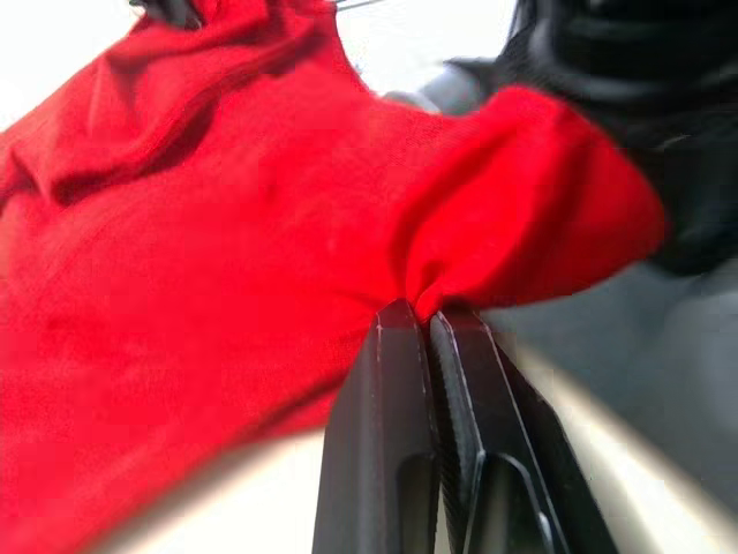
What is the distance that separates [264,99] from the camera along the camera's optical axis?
0.151m

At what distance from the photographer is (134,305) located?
116mm

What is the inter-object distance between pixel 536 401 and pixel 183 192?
11.1cm

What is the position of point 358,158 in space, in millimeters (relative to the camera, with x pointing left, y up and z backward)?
(3, 30, -116)

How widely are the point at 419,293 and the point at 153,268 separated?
7.2cm

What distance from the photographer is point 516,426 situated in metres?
0.061

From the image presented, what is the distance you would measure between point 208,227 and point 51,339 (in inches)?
2.01

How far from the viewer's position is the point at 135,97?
0.160m

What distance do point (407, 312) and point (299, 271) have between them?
0.039 m

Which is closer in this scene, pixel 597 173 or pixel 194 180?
pixel 597 173

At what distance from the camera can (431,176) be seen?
8.8 centimetres

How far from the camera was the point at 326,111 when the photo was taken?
0.136 metres

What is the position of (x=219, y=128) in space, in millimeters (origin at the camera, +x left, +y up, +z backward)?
(49, 48, -148)

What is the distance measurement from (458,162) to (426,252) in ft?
0.060

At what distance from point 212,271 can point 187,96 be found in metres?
0.073

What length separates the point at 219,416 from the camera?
98 millimetres

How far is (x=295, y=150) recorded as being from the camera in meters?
0.131

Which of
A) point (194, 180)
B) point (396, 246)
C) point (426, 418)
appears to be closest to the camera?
point (426, 418)

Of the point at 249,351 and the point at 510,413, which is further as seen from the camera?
the point at 249,351

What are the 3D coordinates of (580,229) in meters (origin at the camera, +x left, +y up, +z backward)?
(-0.038, 0.008, -0.081)

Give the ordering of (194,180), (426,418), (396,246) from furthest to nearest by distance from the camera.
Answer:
(194,180), (396,246), (426,418)

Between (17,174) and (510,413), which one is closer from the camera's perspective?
(510,413)

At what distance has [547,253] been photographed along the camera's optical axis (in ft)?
0.269
